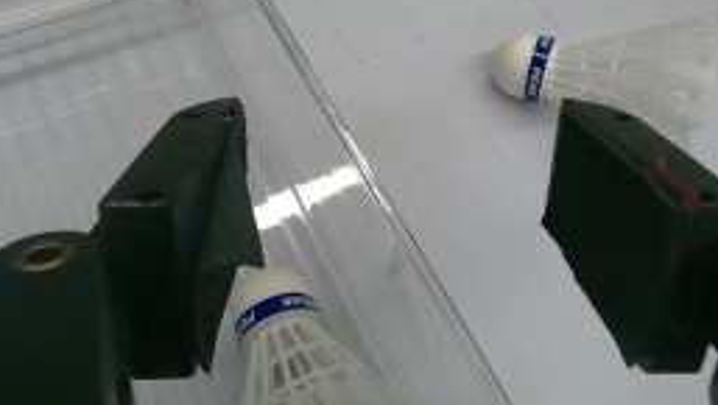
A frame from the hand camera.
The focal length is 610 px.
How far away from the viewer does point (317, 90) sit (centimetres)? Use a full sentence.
The range from the camera to point (317, 90) is 15.3 centimetres.

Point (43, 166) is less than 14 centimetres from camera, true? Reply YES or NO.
NO

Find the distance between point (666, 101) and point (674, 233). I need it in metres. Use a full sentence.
Taking depth into account, point (666, 101) and point (674, 233) are 0.141 metres apart.

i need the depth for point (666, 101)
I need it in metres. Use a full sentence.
From where the picture was taken, point (666, 101) is about 0.200 metres away.

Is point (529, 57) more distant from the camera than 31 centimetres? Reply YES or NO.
NO

